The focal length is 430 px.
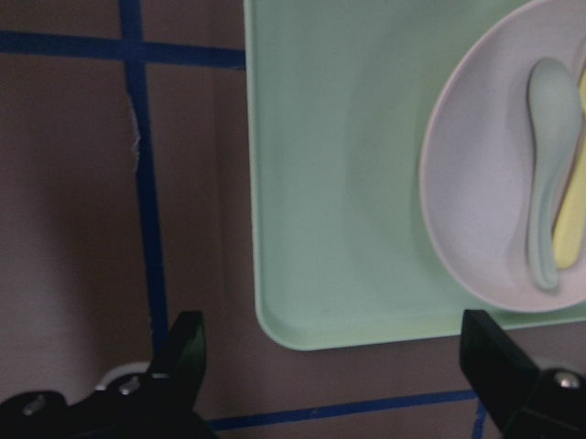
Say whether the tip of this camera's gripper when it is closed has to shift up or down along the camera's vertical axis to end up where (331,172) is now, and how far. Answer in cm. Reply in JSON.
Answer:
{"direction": "up", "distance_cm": 6.6}

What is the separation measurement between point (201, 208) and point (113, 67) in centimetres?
8.5

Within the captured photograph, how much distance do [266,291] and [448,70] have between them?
0.17 metres

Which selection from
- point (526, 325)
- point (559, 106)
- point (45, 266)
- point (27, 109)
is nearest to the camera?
point (27, 109)

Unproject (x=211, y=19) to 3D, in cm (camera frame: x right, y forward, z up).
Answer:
(-4.5, 21.8, 10.1)

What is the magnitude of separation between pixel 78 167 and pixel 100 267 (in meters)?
0.06

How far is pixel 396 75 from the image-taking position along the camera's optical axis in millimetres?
247

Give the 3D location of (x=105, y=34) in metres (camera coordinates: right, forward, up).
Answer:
(-0.095, 0.209, 0.090)

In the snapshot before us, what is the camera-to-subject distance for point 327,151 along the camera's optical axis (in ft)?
0.82

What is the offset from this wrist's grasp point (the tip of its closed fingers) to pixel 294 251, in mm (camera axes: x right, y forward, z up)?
(-15, 105, 18)

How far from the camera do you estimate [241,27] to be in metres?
0.22

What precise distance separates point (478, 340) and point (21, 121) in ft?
0.74

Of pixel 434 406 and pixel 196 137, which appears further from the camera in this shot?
pixel 434 406

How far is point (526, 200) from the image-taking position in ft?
0.93

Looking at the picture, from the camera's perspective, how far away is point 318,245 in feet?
0.87

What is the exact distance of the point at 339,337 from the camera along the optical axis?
281 millimetres

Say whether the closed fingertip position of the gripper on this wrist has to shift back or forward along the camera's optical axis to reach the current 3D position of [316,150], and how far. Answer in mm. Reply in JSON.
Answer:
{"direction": "forward", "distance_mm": 90}

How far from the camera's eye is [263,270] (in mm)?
260

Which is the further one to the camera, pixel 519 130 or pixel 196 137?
pixel 519 130

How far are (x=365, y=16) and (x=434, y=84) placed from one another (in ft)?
0.19

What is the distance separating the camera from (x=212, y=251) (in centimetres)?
25.3

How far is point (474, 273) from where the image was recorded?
0.931 feet

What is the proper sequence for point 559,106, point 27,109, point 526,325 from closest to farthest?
point 27,109
point 559,106
point 526,325

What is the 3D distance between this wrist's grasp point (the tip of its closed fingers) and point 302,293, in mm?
115

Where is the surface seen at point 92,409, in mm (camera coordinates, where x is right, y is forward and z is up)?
(-47, 97, -44)

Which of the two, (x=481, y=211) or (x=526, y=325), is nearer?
(x=481, y=211)

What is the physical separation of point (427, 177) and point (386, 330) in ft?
0.35
